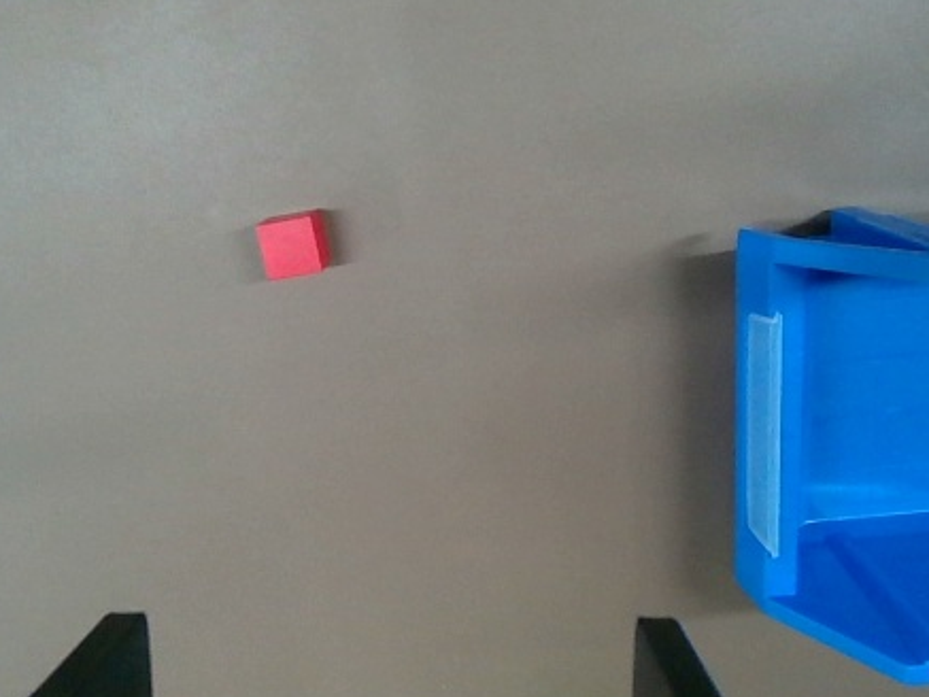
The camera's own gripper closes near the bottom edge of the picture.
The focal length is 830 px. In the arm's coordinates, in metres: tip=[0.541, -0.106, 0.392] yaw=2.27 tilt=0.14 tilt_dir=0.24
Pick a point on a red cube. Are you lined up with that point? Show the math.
Red cube: at (292, 239)
Where the gripper would land: (464, 324)
Error right in the image ≈ -0.104 m
Error up in the image ≈ 0.061 m
Image right, in the arm's axes = (cos(yaw), sin(yaw)) = (cos(2.27), sin(2.27)) = (-0.644, 0.765)
Image up, in the arm's axes = (-sin(yaw), cos(yaw)) = (-0.765, -0.644)
Move = error right * image right + error up * image up = -0.104 * (-0.644, 0.765) + 0.061 * (-0.765, -0.644) = (0.020, -0.119) m
Goal = tip + move = (0.541, -0.106) + (0.020, -0.119) = (0.561, -0.225) m
Length of the move = sqrt(0.020^2 + (-0.119)^2) = 0.121 m
Lined up (within 0.02 m)? 0.121 >= 0.02, so no
